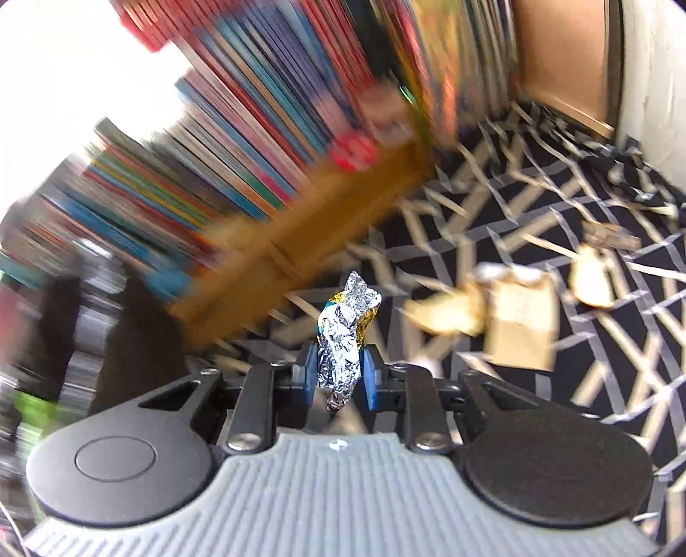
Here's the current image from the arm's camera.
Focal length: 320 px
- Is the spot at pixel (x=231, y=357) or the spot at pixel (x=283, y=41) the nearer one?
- the spot at pixel (x=283, y=41)
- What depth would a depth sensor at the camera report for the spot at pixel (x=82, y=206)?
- approx. 26.6cm
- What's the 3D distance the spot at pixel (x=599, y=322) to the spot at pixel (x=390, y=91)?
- approx. 34.8cm
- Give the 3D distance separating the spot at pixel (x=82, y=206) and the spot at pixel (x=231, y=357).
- approx. 26.5cm
